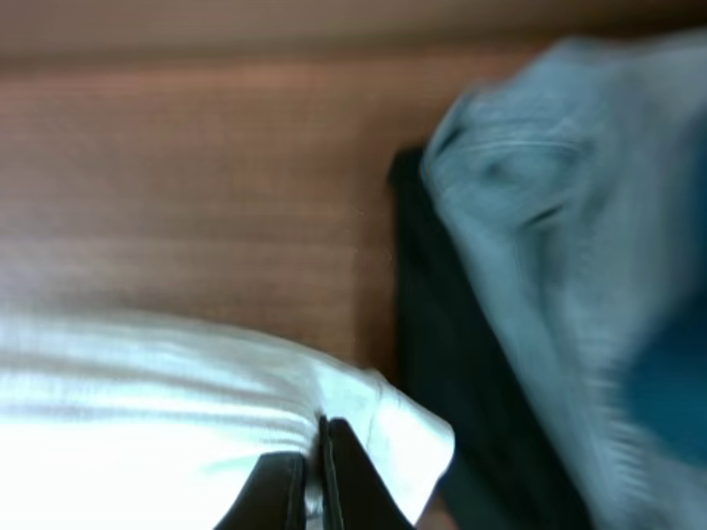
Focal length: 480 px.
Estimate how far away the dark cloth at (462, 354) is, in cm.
20.1
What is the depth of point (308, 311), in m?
0.236
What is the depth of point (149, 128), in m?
0.256
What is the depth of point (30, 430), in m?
0.226
